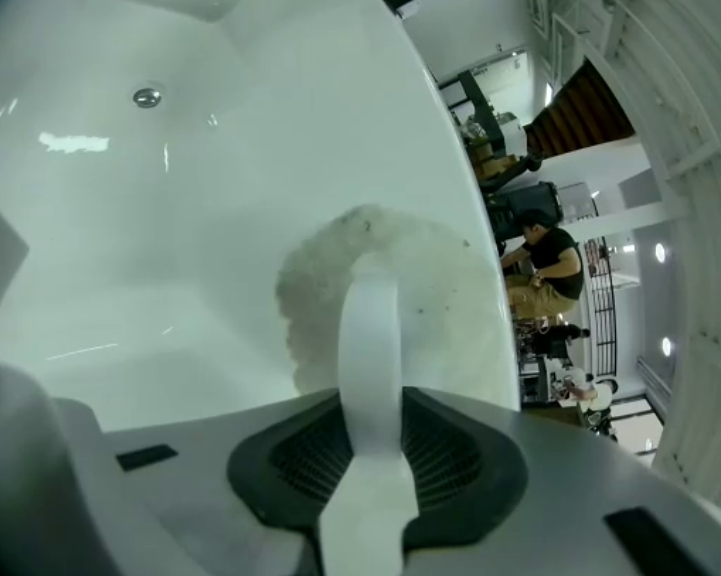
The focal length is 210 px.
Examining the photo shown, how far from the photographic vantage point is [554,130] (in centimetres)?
220.5

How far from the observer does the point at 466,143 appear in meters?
2.180

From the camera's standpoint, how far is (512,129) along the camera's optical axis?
1.510 meters

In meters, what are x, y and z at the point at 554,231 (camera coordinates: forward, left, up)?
(1.092, -1.306, 0.376)

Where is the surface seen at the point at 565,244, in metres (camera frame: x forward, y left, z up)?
(1.020, -1.325, 0.275)

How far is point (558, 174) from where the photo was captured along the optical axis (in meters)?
1.933

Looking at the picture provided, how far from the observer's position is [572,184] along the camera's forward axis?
2.269 m

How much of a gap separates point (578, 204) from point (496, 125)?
2444 millimetres

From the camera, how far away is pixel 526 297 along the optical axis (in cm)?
125.4

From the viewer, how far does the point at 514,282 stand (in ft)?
4.470

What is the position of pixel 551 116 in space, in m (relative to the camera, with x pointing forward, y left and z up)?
(2.120, -3.100, 2.846)

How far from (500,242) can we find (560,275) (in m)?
0.976

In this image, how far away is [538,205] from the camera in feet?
6.299

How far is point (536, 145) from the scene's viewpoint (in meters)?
2.709
